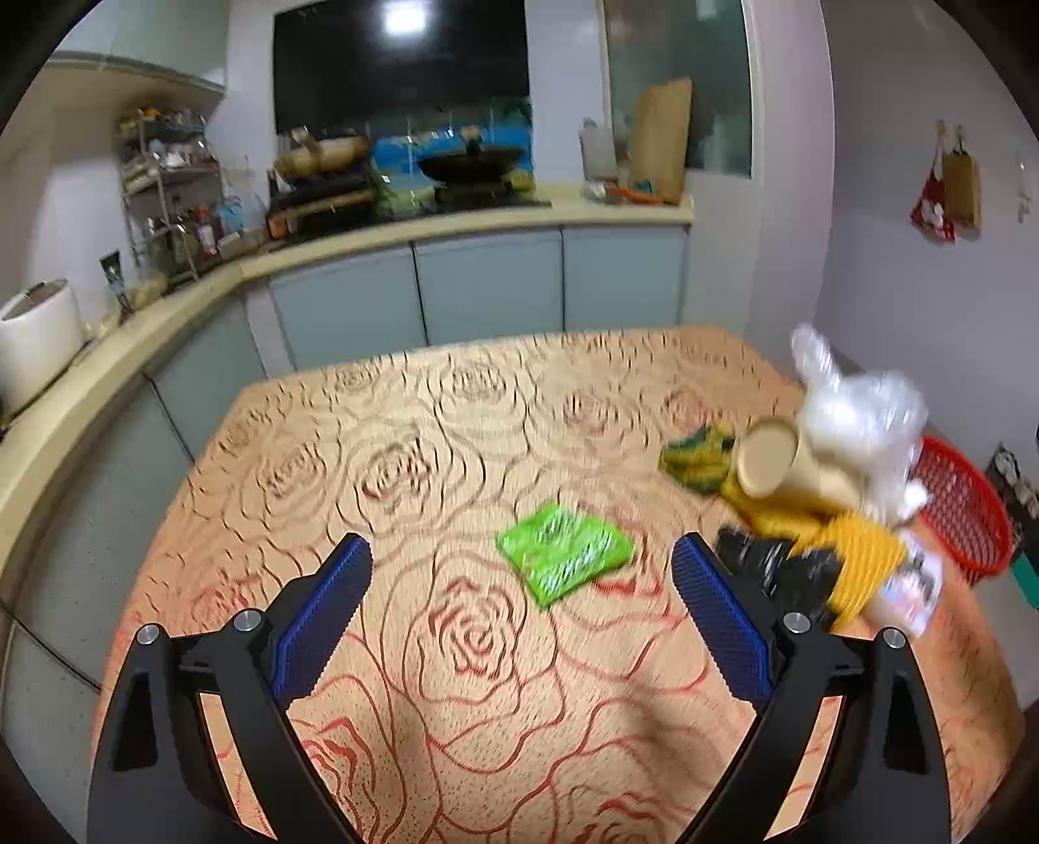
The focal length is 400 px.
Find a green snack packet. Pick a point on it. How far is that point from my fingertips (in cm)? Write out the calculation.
Where the fingertips would meet: pixel (517, 536), depth ~ 13.1 cm
Green snack packet: pixel (557, 549), depth ~ 22.0 cm
Forward = object depth - fingertip depth = 22.0 - 13.1 = 8.9 cm
Right of the fingertips ~ 2.2 cm
Down from the fingertips ~ 3.2 cm
Distance = sqrt(forward**2 + right**2 + down**2) = sqrt(8.9**2 + 2.2**2 + 3.2**2) = 9.7 cm
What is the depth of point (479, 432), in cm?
33.1
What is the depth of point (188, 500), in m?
0.270
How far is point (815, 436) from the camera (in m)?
0.209
